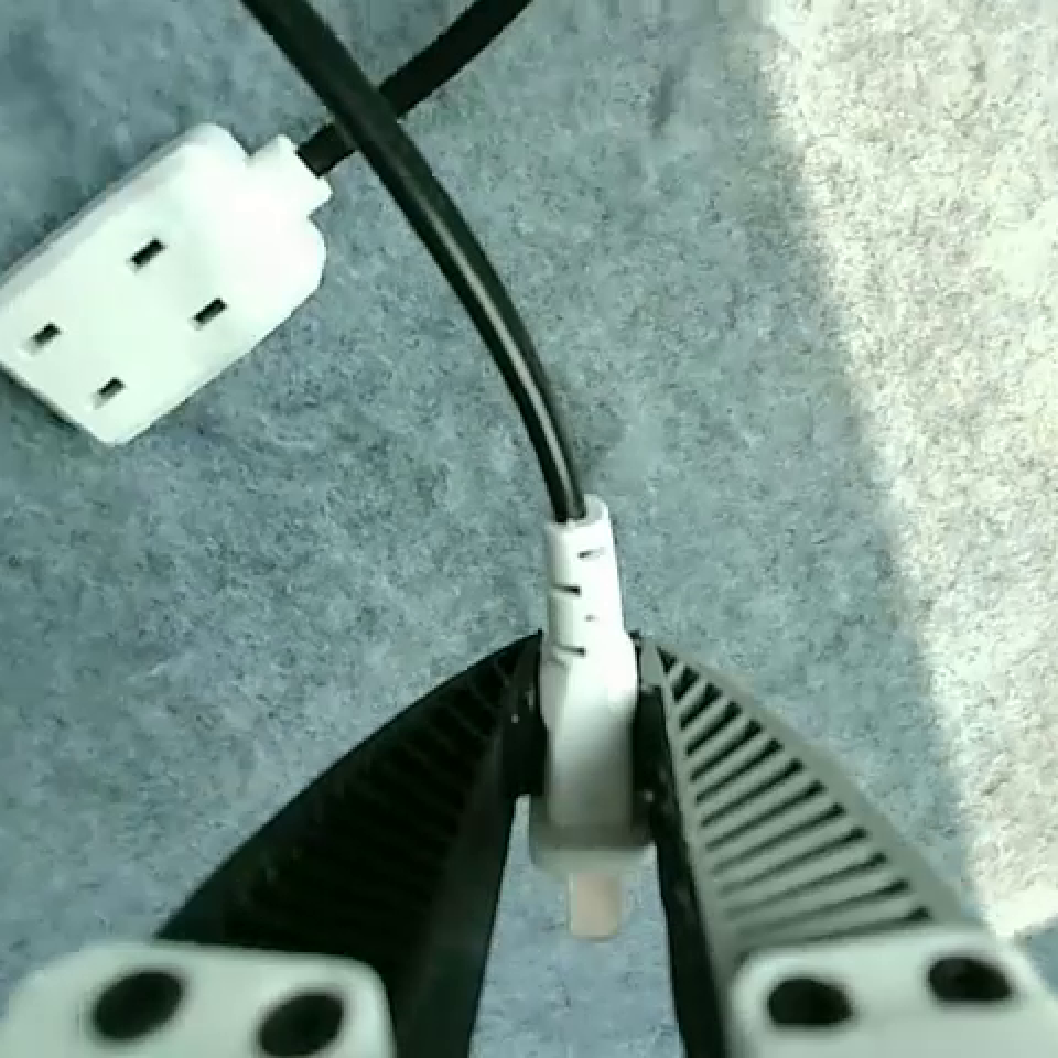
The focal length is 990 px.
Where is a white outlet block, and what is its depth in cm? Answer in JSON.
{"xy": [146, 276], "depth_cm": 15.1}
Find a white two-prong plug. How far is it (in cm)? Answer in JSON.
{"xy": [583, 704], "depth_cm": 11.8}
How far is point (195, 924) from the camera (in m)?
0.081
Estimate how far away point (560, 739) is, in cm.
11.9
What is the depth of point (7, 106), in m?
0.156
